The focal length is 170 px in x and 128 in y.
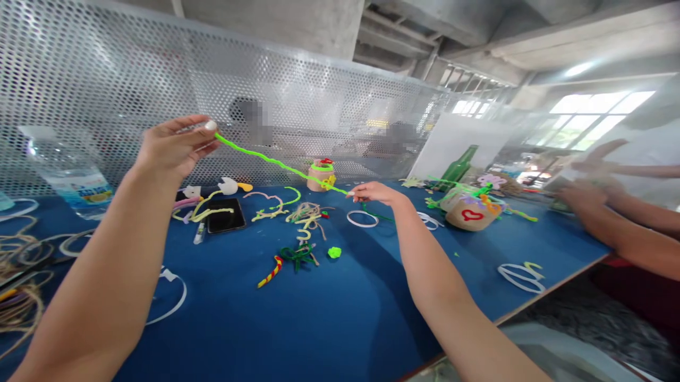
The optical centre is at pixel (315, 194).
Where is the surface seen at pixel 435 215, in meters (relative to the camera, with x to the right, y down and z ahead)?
(0.397, 0.093, 0.558)

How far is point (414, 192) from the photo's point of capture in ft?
2.484

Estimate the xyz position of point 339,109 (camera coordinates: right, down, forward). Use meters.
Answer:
(0.336, -1.576, 2.382)

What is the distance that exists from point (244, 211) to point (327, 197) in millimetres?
274

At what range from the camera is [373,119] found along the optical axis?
2.514 metres

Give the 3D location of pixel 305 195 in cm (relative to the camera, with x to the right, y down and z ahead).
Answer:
(-3.6, 0.7, 59.0)

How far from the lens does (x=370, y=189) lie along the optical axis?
415mm

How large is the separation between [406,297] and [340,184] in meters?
0.540

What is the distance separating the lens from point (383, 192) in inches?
15.31

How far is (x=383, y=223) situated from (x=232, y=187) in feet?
1.562

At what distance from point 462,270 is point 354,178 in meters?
0.583

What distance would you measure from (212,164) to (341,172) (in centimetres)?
58.9

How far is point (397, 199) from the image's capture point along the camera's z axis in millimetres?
366

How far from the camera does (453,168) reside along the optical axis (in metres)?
0.721

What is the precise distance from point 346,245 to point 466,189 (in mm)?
472

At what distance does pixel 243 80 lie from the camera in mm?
2464

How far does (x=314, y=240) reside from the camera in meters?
0.370

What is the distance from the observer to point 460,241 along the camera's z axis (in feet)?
1.402
